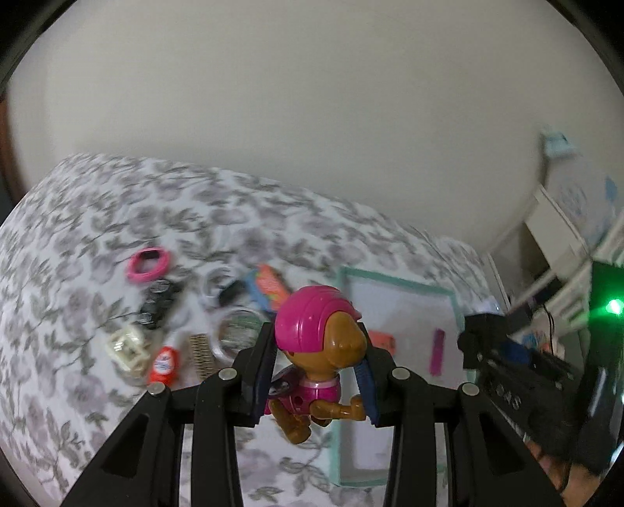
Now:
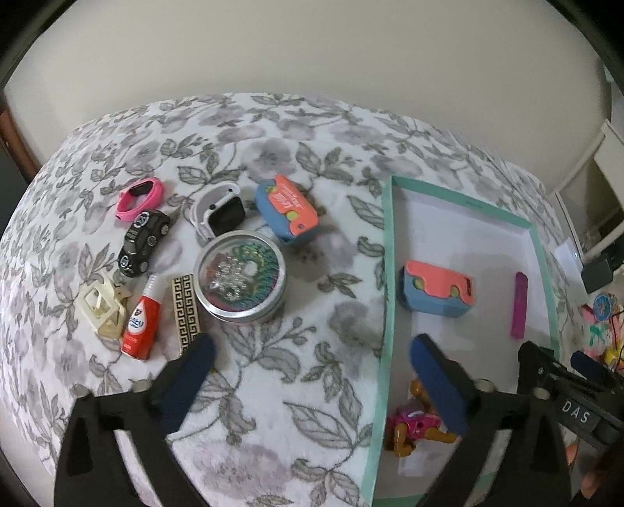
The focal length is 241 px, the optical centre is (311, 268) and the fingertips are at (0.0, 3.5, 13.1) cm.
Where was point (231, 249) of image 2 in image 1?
[233, 318]
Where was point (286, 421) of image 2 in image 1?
[275, 431]
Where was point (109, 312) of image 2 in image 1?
[140, 356]
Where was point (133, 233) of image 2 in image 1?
[154, 296]
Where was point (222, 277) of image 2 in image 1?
[230, 338]
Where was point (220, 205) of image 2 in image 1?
[224, 287]
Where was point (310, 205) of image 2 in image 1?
[283, 287]
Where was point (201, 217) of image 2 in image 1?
[208, 291]
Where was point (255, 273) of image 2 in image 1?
[252, 335]
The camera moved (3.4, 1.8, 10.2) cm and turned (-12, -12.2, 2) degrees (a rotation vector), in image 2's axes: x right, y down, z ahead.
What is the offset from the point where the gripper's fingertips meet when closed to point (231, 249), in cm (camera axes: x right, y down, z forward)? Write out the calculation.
In image 1: (233, 318)
Lens distortion: small
Corrected for the turn = (233, 318) rotated by (12, 12.2, -2) degrees = (289, 267)
Shift in x = 289 - 231 = 58 px
Pixels from centre = 289 - 311 = -22 px
Depth = (focal length * move right - pixels from centre * move ahead) / shift = (241 * 3.4 - (-22) * 10.2) / 58 = (819.4 - (-224.4)) / 58 = 1043.8 / 58 = 18.0 cm
Right of the camera ≈ -6.2 cm
Down from the camera ≈ -1.5 cm
From the fingertips = (right, down, depth) - fingertips = (-6.2, -1.5, 18.0) - (0.0, 3.5, 13.1) = (-6.2, -5.0, 4.9) cm
Is that point where the fingertips would close? no
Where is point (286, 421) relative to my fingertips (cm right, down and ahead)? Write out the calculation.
In image 1: (275, 431)
Lens distortion: too large to triangulate
Depth ≈ 15.1 cm
Right of the camera ≈ -1.8 cm
Down from the camera ≈ 11.4 cm
From the fingertips = (right, down, depth) - fingertips = (-1.8, 11.4, 15.1) - (0.0, 3.5, 13.1) = (-1.8, 7.9, 2.0) cm
Is that point where the fingertips would close? no
